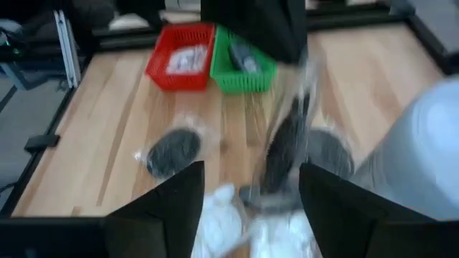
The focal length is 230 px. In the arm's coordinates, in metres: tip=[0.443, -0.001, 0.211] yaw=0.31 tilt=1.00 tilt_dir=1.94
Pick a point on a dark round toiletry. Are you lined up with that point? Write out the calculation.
Dark round toiletry: pixel (174, 151)
Going straight down, the gripper lands at: (257, 247)
Gap right in the image ≈ -0.122 m
Gap up in the image ≈ 0.146 m
Image right, in the arm's axes = (cos(yaw), sin(yaw)) = (cos(0.31), sin(0.31)) = (0.952, 0.305)
Image up, in the arm's axes = (-sin(yaw), cos(yaw)) = (-0.305, 0.952)
Move = gap right × image right + gap up × image up = -0.122 × (0.952, 0.305) + 0.146 × (-0.305, 0.952) = (-0.161, 0.102) m
Goal = tip + move = (0.443, -0.001) + (-0.161, 0.102) = (0.282, 0.101) m
Length of the move = √((-0.161)² + 0.102²) = 0.191 m
Lined up (within 0.02 m)? 0.191 ≥ 0.02, so no
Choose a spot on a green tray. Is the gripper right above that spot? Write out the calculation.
Green tray: pixel (237, 82)
Going straight down, the gripper lands at: (257, 247)
Gap right in the image ≈ -0.017 m
Gap up in the image ≈ 0.262 m
Image right, in the arm's axes = (cos(yaw), sin(yaw)) = (cos(0.31), sin(0.31)) = (0.952, 0.305)
Image up, in the arm's axes = (-sin(yaw), cos(yaw)) = (-0.305, 0.952)
Move = gap right × image right + gap up × image up = -0.017 × (0.952, 0.305) + 0.262 × (-0.305, 0.952) = (-0.096, 0.244) m
Goal = tip + move = (0.443, -0.001) + (-0.096, 0.244) = (0.347, 0.243) m
Length of the move = √((-0.096)² + 0.244²) = 0.262 m
Lined up (within 0.02 m)? 0.262 ≥ 0.02, so no
